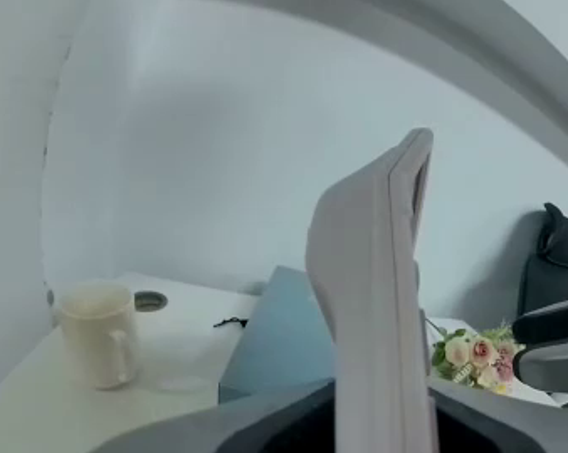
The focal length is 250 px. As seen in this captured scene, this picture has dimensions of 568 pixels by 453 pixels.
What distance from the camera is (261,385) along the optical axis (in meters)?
0.214

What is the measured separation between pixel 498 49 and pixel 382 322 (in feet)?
2.464

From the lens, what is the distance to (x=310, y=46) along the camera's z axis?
473 millimetres

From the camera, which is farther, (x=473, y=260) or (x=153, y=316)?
(x=473, y=260)

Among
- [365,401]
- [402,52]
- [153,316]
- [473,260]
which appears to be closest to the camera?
[365,401]

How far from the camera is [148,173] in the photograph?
21.04 inches

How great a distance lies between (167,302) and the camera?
17.68 inches

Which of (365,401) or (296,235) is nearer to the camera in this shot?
(365,401)

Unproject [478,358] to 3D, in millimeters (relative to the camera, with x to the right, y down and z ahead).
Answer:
(255, 184, 249)

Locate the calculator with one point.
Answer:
(380, 328)

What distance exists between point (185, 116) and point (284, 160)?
0.719 ft

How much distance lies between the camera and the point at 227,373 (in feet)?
0.728

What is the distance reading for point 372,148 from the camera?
510mm

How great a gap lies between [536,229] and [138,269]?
108.9cm

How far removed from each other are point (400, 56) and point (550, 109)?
1.670 ft

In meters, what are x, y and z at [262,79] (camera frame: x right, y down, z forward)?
(-0.055, -0.291, 0.492)

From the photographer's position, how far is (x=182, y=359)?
0.319m

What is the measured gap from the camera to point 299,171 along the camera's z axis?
1.722 ft
